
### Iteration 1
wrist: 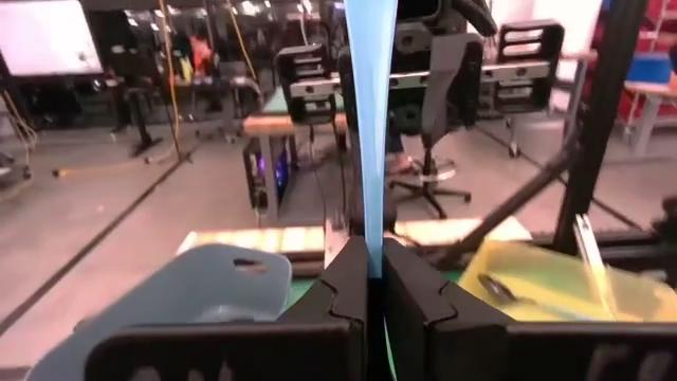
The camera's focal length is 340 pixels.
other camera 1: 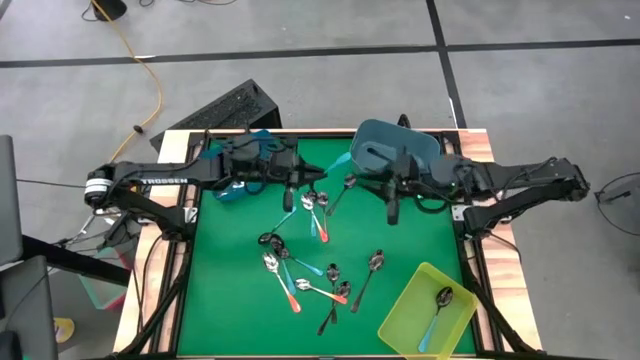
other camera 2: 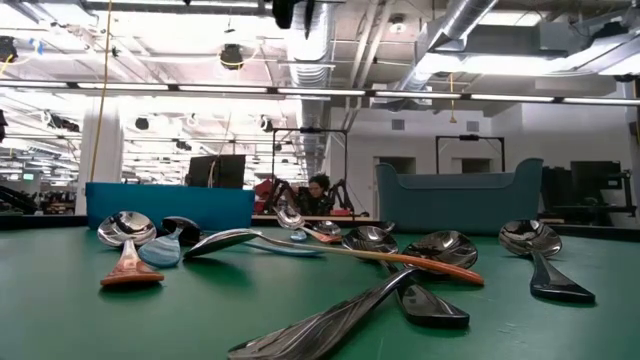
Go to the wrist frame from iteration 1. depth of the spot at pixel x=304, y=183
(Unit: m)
2.57
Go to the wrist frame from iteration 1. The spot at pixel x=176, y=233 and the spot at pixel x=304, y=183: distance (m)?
0.95

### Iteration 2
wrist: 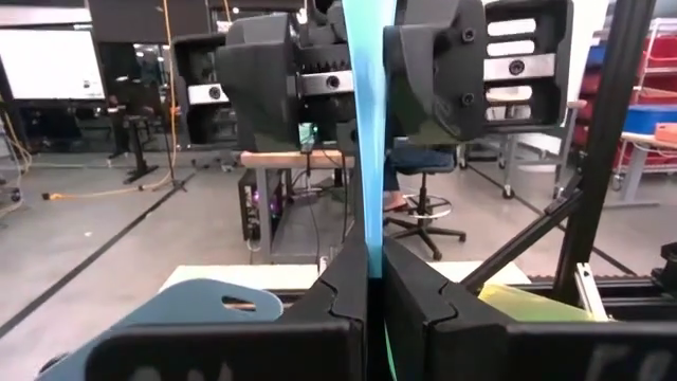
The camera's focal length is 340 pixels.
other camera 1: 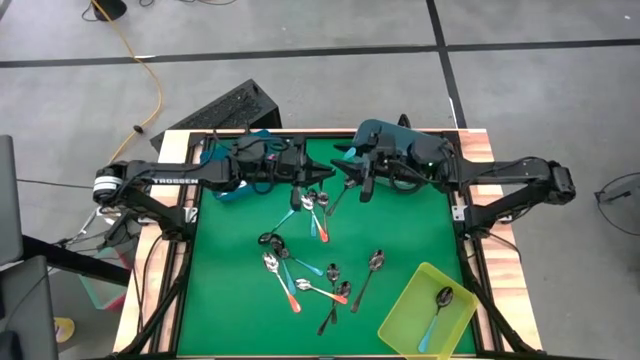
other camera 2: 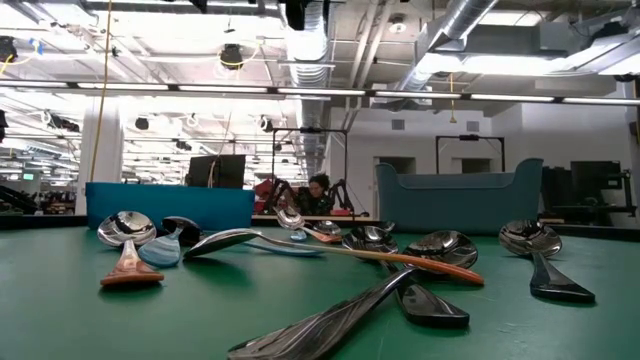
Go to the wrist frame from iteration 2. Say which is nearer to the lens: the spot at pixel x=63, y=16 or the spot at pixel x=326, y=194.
spot at pixel x=326, y=194
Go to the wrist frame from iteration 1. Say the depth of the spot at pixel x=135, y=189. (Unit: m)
3.02
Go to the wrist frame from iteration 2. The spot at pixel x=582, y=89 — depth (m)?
3.83
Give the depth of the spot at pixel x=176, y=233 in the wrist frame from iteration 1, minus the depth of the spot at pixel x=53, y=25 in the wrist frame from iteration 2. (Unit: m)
-1.55
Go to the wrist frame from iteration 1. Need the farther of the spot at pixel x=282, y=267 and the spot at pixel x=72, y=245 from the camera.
spot at pixel x=72, y=245
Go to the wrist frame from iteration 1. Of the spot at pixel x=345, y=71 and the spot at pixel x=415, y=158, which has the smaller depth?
spot at pixel x=345, y=71
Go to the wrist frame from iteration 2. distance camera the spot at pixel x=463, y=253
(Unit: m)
2.39
